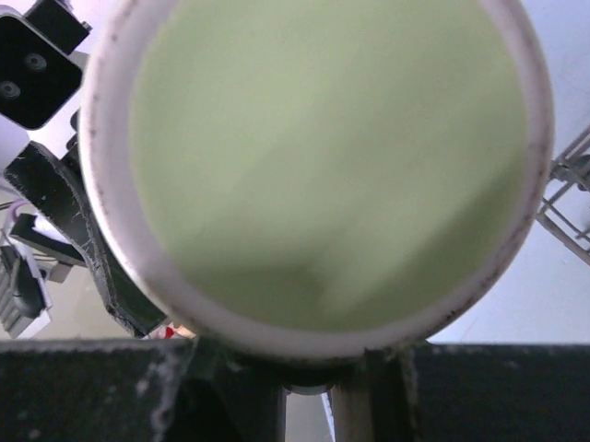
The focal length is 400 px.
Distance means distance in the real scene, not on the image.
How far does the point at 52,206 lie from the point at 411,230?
16.0 centimetres

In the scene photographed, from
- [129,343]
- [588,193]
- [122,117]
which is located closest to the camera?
[129,343]

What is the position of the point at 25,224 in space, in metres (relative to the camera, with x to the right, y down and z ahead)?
(-0.282, 0.003, 0.423)

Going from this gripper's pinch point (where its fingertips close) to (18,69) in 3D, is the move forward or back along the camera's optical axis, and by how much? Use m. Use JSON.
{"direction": "forward", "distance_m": 0.034}

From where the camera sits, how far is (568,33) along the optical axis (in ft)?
1.445

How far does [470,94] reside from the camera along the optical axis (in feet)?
0.226

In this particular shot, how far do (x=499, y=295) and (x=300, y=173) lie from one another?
0.392 metres

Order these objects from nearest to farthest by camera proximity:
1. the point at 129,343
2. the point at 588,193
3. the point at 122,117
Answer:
the point at 129,343, the point at 122,117, the point at 588,193

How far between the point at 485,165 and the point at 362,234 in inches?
1.00

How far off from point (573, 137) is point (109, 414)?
477 mm

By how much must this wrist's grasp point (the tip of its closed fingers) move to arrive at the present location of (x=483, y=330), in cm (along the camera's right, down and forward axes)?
(18.5, 9.2, 24.1)

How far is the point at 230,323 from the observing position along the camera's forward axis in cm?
6.8

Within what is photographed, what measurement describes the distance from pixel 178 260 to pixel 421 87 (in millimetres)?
51

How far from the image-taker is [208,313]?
0.067m

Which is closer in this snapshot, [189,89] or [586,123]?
[189,89]

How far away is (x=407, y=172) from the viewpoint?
6.9cm

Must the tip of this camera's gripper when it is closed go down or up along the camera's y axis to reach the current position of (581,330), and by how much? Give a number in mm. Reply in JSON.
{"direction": "down", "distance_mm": 74}

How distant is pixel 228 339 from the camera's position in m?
0.068

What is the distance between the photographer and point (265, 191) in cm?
6.8

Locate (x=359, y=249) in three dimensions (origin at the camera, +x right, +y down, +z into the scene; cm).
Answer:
(1.1, 0.5, 6.9)

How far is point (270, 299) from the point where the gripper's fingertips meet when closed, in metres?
0.082

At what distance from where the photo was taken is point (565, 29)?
0.445 m

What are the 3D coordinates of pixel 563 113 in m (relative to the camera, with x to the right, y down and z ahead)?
(0.287, -0.115, 0.409)

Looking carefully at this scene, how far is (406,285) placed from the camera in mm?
70

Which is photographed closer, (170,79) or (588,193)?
(170,79)

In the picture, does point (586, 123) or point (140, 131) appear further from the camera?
point (586, 123)
